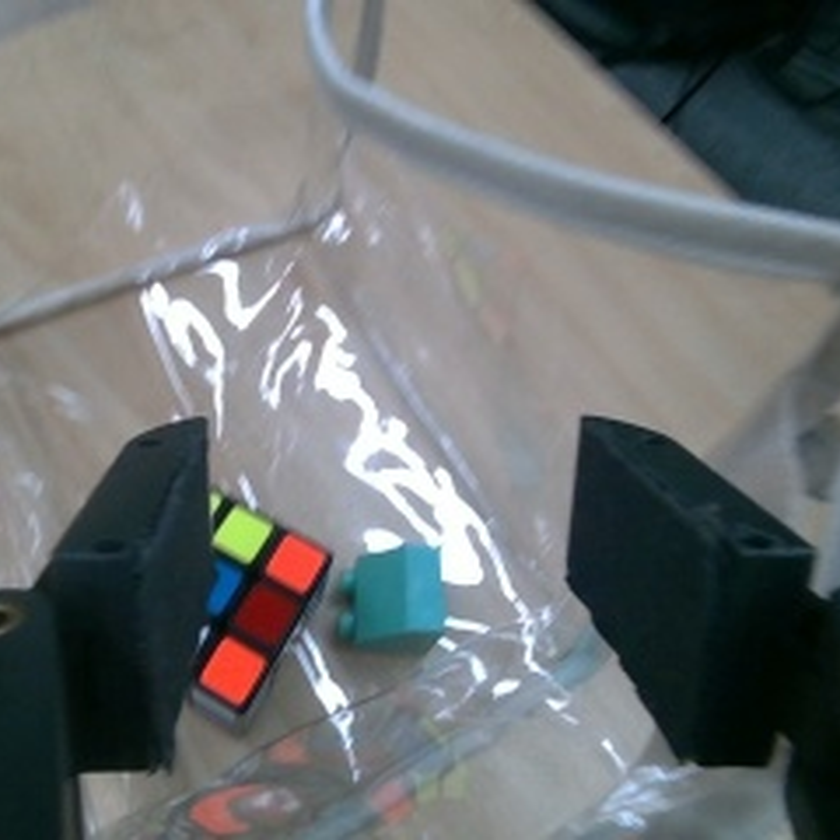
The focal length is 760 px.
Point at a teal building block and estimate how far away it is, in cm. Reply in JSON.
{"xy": [393, 621], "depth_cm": 25.8}
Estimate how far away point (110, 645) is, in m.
0.07
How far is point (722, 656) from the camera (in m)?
0.07
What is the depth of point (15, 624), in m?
0.06
